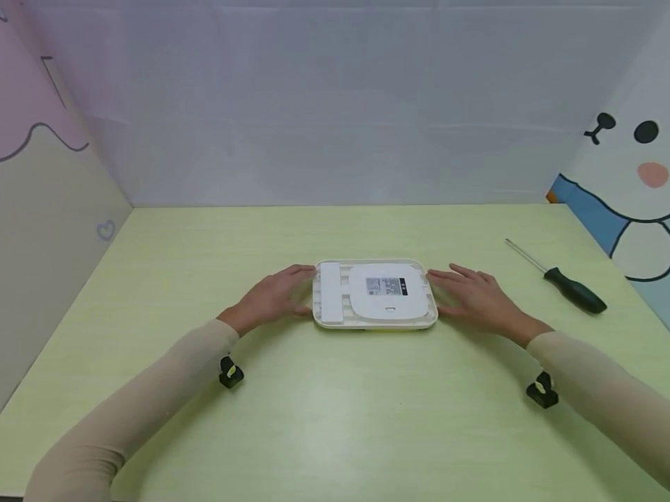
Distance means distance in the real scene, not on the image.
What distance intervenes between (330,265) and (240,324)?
21.9 cm

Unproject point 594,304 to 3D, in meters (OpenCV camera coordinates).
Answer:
(0.406, 0.093, 0.560)

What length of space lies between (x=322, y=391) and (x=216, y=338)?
6.56 inches

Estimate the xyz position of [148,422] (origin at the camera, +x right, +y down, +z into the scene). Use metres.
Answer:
(-0.198, 0.201, 0.337)

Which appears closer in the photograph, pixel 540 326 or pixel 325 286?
pixel 540 326

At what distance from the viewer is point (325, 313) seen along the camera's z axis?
534 millimetres

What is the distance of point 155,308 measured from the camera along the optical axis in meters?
0.58

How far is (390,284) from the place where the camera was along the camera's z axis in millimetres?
578

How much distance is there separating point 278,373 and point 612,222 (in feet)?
2.20

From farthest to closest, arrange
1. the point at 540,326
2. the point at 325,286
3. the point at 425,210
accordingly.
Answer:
the point at 425,210, the point at 325,286, the point at 540,326

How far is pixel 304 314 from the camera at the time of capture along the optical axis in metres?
0.52

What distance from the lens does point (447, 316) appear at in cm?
53.9

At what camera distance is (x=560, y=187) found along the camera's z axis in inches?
29.34

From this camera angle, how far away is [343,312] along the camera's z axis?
1.766ft

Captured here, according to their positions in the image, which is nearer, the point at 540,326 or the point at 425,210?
the point at 540,326

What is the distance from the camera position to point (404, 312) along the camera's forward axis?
53.8 cm

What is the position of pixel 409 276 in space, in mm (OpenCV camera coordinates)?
(129, 49, 594)

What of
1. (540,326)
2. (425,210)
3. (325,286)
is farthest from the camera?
(425,210)

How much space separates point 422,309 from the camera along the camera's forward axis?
1.786ft

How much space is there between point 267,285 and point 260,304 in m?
0.05

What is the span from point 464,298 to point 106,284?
62.0cm

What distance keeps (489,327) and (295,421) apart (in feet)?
0.98
